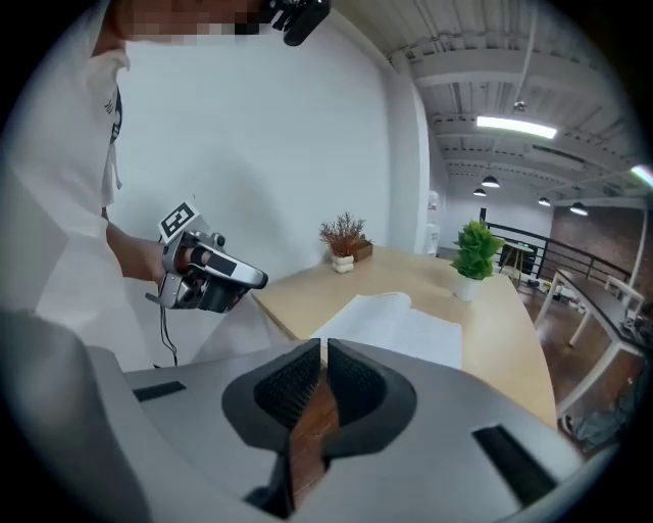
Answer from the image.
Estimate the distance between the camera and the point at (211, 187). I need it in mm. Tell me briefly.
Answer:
Looks like 427 millimetres.
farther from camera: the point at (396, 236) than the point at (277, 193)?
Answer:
Yes.
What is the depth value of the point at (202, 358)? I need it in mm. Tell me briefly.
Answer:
Maybe 493 millimetres.
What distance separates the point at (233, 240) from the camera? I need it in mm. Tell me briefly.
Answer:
Estimated at 529 millimetres.
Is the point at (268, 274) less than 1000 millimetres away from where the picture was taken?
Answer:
Yes.
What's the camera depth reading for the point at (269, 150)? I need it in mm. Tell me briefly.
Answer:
Roughly 529 millimetres from the viewpoint.
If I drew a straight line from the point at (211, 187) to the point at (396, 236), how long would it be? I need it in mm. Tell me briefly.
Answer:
Estimated: 1566 millimetres.
